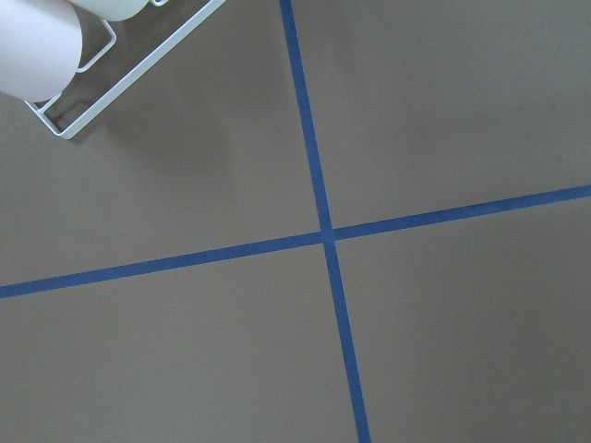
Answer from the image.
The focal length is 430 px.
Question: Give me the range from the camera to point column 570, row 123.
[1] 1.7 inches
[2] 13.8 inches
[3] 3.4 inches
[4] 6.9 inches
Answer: [2] 13.8 inches

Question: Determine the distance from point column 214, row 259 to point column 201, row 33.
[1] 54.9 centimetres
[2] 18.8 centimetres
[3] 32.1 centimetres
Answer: [2] 18.8 centimetres

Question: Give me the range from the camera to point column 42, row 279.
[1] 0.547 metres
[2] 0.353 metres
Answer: [2] 0.353 metres

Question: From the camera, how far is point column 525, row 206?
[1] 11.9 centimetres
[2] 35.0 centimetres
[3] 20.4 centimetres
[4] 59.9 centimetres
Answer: [2] 35.0 centimetres

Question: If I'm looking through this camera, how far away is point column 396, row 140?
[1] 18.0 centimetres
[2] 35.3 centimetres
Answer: [2] 35.3 centimetres

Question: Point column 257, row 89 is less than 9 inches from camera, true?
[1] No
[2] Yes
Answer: [1] No

